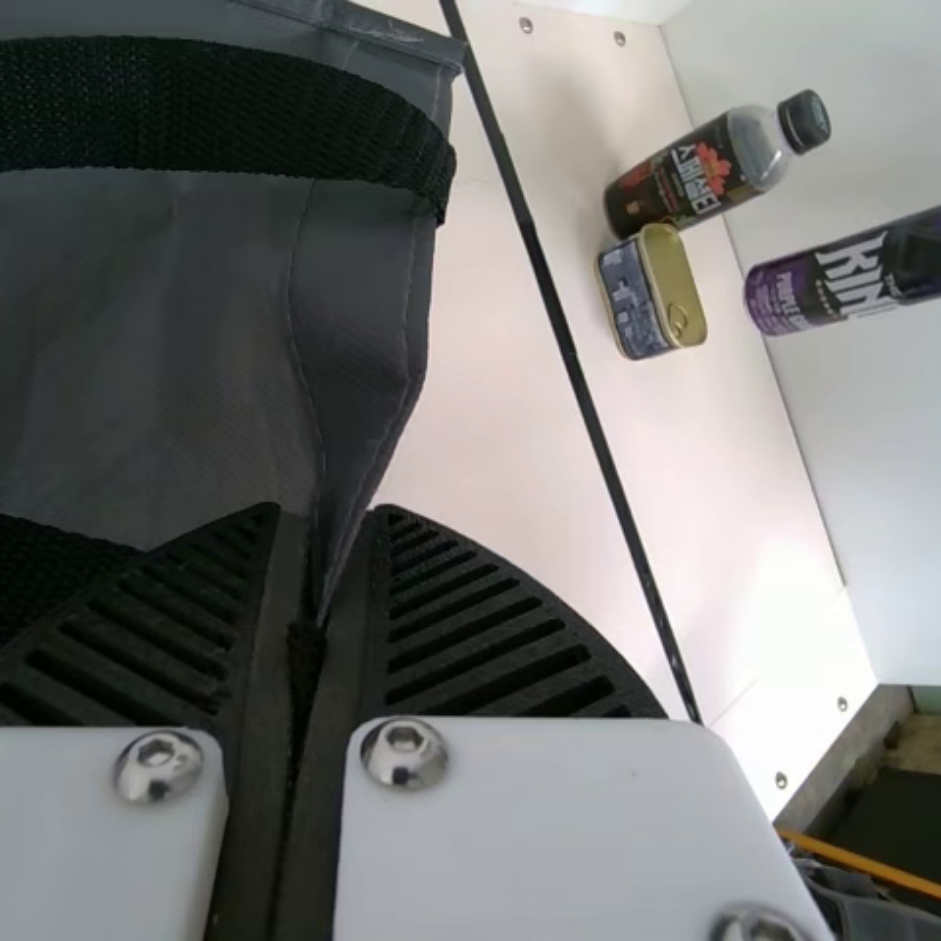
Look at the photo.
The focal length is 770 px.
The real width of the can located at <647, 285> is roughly 7 cm.
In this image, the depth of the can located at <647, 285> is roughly 58 cm.
